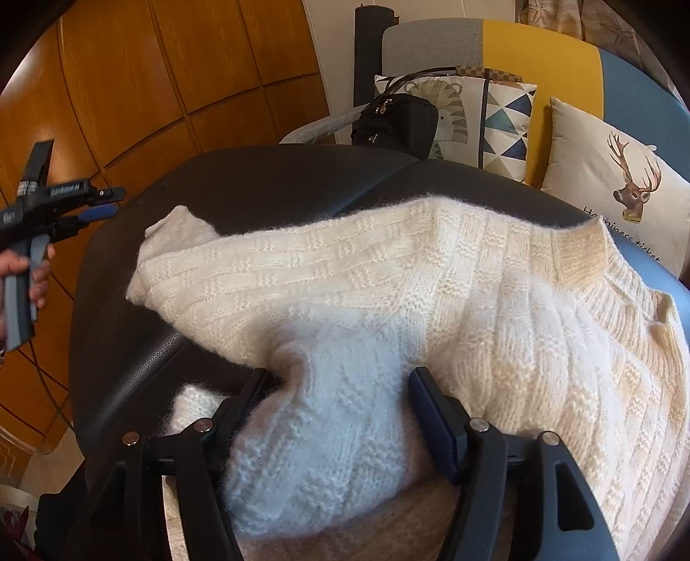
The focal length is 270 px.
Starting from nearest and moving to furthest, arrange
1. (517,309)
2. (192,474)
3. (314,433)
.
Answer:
(192,474), (314,433), (517,309)

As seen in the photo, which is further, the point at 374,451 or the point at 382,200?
the point at 382,200

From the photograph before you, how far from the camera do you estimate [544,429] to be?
7.1cm

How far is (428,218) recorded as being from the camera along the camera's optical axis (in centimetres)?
16.0

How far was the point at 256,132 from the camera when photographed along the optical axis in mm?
988

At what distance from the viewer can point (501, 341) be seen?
10.1 centimetres

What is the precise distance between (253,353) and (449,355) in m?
0.09

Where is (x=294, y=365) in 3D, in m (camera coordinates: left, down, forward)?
(0.017, 0.024, 0.095)

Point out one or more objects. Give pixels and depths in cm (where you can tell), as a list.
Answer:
- deer cushion (617, 190)
- dark leather seat (268, 177): 36.8 cm
- black handbag (397, 121): 56.0 cm
- cream knitted sweater (431, 281): 13.9 cm

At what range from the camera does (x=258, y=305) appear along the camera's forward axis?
13.2 centimetres

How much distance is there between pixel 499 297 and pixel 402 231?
0.235 feet

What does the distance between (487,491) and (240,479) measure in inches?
2.65

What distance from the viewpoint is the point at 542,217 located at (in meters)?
0.20

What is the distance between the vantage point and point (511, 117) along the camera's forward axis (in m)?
0.43

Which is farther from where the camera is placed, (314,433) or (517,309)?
(517,309)

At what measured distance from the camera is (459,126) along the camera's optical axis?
1.768 ft

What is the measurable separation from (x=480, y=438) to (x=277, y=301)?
0.357ft

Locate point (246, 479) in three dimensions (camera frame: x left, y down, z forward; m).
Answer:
(0.028, 0.053, 0.062)
